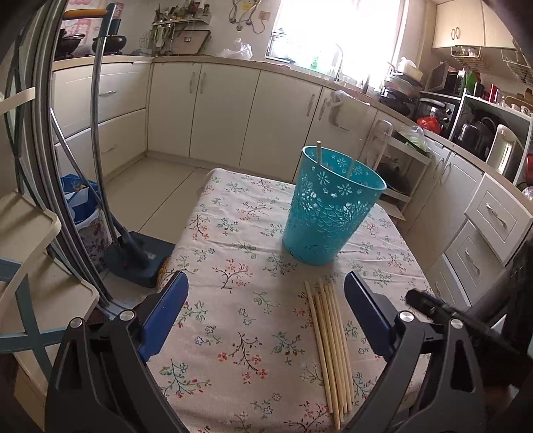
What would you say the width of the teal basket at (330, 205) is?
10.9 cm
How far does the camera sit from the wooden chopstick at (317, 298)?
26.7 cm
Can you estimate how far the teal basket at (330, 205) is from the wooden chopstick at (317, 298)?
13.1 cm
